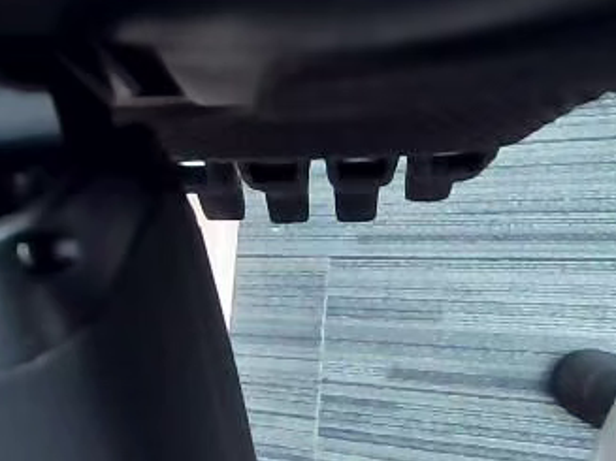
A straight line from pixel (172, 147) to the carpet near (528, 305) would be 552 mm long.
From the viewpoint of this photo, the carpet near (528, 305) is 557 mm away.
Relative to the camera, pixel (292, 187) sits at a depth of 108 mm.
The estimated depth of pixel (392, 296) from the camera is 600 mm.
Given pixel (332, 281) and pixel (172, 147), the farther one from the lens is pixel (332, 281).
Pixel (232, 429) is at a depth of 65 mm.
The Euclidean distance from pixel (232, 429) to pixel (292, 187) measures 54 mm.
